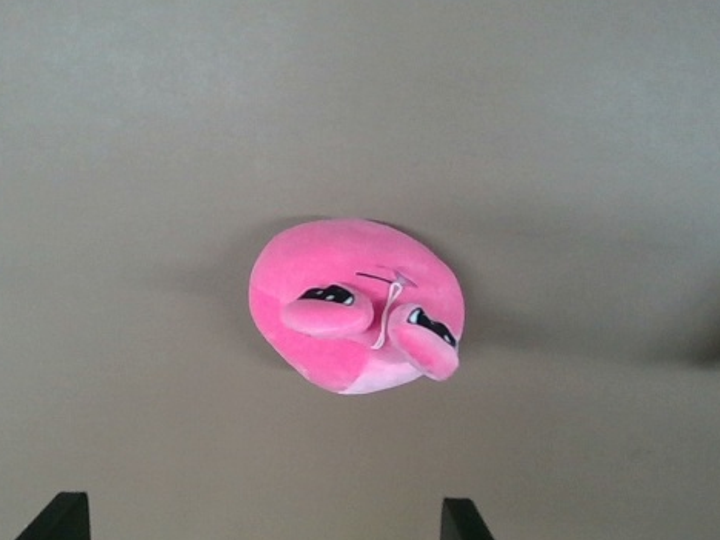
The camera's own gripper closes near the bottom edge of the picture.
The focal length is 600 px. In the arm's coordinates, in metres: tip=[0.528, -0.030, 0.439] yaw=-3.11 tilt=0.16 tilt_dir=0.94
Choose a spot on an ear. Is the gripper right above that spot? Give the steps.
Ear: at (413, 333)
Going straight down, the gripper lands at: (322, 326)
Gap right in the picture ≈ 0.061 m
Gap up in the picture ≈ -0.008 m
Picture right, in the arm's axes = (cos(yaw), sin(yaw)) = (cos(-3.11), sin(-3.11)) = (-1.000, -0.032)
Picture up, in the arm's axes = (-sin(yaw), cos(yaw)) = (0.032, -1.000)
Move = gap right · picture right + gap up · picture up = 0.061 · (-1.000, -0.032) + (-0.008) · (0.032, -1.000) = (-0.061, 0.006) m
Goal = tip + move = (0.528, -0.030) + (-0.061, 0.006) = (0.467, -0.024) m
Length of the move = √((-0.061)² + 0.006²) = 0.061 m
Lined up (within 0.02 m)? 0.061 ≥ 0.02, so no
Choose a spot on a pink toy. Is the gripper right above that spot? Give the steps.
Pink toy: at (362, 310)
Going straight down, the gripper lands at: (322, 326)
Gap right in the picture ≈ 0.026 m
Gap up in the picture ≈ 0.009 m
Picture right, in the arm's axes = (cos(yaw), sin(yaw)) = (cos(-3.11), sin(-3.11)) = (-1.000, -0.032)
Picture up, in the arm's axes = (-sin(yaw), cos(yaw)) = (0.032, -1.000)
Move = gap right · picture right + gap up · picture up = 0.026 · (-1.000, -0.032) + 0.009 · (0.032, -1.000) = (-0.026, -0.010) m
Goal = tip + move = (0.528, -0.030) + (-0.026, -0.010) = (0.502, -0.040) m
Length of the move = √((-0.026)² + (-0.010)²) = 0.028 m
Lined up (within 0.02 m)? 0.028 ≥ 0.02, so no
